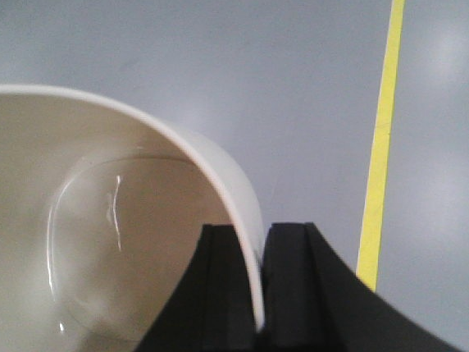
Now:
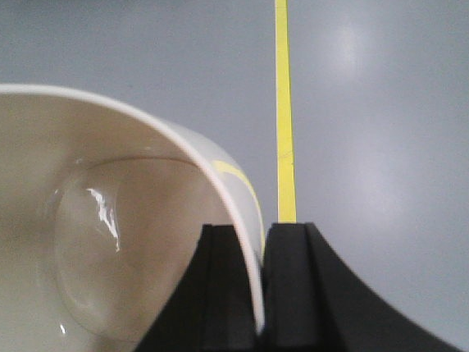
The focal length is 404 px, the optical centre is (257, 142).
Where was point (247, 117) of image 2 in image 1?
[350, 88]
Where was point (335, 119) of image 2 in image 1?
[438, 105]
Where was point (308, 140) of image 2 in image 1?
[407, 119]
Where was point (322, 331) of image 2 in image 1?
on the gripper
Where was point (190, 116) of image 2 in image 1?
[296, 77]
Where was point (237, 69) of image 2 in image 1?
[347, 43]
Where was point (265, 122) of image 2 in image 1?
[366, 95]
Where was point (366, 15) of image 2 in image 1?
out of view
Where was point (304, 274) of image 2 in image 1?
on the gripper
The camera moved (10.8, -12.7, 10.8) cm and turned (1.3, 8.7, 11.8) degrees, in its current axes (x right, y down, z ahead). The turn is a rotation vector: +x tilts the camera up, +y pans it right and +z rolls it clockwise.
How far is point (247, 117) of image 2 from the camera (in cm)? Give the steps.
Same point in image 1: (350, 88)
Lens distortion: small
Corrected for the turn = (350, 88) rotated by (-1.3, -8.7, -11.8) degrees = (276, 87)
Shift in y = 87 - 117 = -30 px
Pixels from centre = 87 - 142 = -55 px
Depth = (focal length * move down - pixels from centre * move ahead) / shift = (404 * (-12.7) - (-55) * 10.8) / (-30) = (-5130.8 - (-594)) / (-30) = -4536.8 / (-30) = 151.2 cm
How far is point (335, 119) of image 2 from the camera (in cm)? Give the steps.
Same point in image 1: (438, 105)
Lens distortion: small
Corrected for the turn = (438, 105) rotated by (-1.3, -8.7, -11.8) degrees = (359, 88)
Shift in y = 88 - 119 = -31 px
Pixels from centre = 88 - 142 = -54 px
Depth = (focal length * move down - pixels from centre * move ahead) / shift = (404 * (-12.7) - (-54) * 10.8) / (-31) = (-5130.8 - (-583.2)) / (-31) = -4547.6 / (-31) = 146.7 cm
